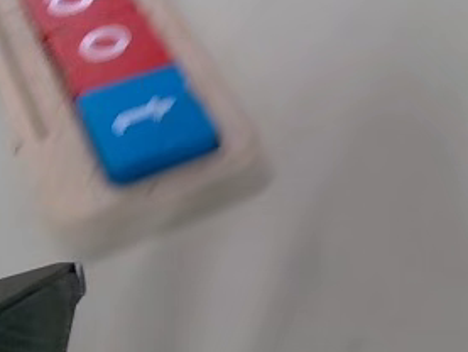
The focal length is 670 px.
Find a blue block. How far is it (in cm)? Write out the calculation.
Position in the image: (147, 126)
Edge pixels: (93, 144), (198, 103)
Apparent span = √((198 - 93)² + (144 - 103)²) = 113 px
Real span ≈ 3.2 cm
Depth = focal length · real span / apparent span = 670 · 3.2 / 113 = 19.0 cm
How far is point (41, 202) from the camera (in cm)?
19.0
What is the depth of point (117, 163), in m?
0.182
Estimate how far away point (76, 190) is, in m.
0.190
